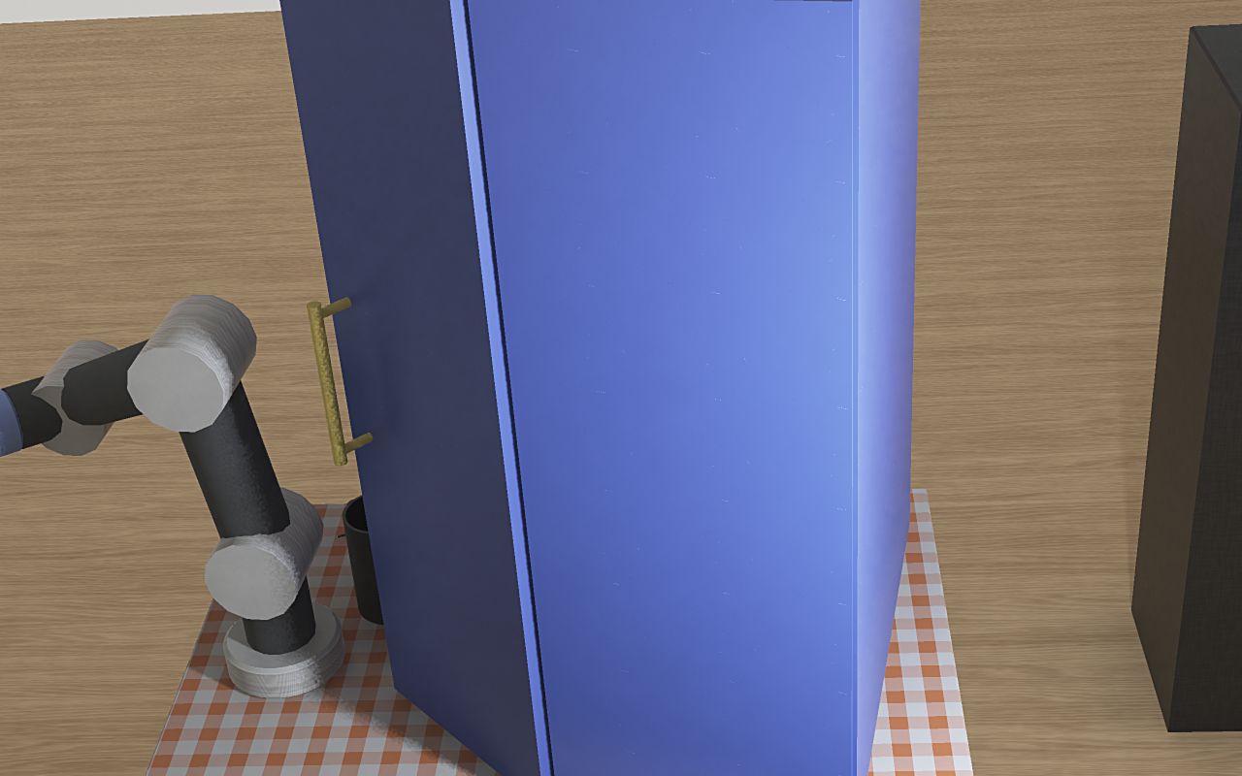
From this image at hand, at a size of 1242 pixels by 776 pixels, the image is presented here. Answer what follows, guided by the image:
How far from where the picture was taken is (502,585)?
1.405m

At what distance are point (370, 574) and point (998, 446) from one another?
2.142 m

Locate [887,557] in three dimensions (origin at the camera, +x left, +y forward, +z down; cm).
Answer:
(-22.7, 157.2, 14.5)

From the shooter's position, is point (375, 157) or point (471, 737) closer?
point (375, 157)

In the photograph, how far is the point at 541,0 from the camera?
114.0 cm

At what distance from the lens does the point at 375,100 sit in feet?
4.152

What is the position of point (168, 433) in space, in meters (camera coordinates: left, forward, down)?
(0.947, 3.854, 0.094)

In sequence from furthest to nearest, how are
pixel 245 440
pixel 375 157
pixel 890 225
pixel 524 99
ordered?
pixel 245 440, pixel 890 225, pixel 375 157, pixel 524 99

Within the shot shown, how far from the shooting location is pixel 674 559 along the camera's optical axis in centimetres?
134.5

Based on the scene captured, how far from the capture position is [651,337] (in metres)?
1.250

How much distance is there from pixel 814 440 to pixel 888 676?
0.433 m

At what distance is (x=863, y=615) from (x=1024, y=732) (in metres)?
1.640

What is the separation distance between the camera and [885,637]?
5.277 feet

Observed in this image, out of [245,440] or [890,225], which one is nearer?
[890,225]

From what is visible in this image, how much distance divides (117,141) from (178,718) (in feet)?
12.649

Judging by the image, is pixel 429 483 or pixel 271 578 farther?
pixel 271 578

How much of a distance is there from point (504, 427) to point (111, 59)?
4838 millimetres

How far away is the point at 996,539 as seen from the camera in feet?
10.998

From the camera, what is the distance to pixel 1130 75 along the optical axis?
16.900 feet

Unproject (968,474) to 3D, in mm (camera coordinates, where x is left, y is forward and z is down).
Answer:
(-667, 3534, 167)

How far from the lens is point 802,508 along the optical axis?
51.00 inches

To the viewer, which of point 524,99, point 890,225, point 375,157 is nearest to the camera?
point 524,99

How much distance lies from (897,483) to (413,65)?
63.5 cm
